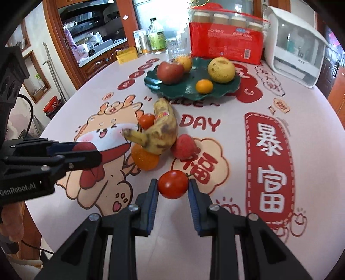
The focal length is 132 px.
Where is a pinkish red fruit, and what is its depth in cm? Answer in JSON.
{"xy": [184, 146], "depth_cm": 16.3}
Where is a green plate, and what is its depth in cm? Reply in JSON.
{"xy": [190, 90], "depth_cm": 27.1}
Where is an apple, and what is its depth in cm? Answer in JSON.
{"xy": [170, 72], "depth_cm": 26.1}
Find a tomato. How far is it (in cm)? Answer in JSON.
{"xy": [173, 183], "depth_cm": 10.2}
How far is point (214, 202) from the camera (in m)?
0.148
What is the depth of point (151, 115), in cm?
21.6
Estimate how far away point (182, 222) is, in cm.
14.0
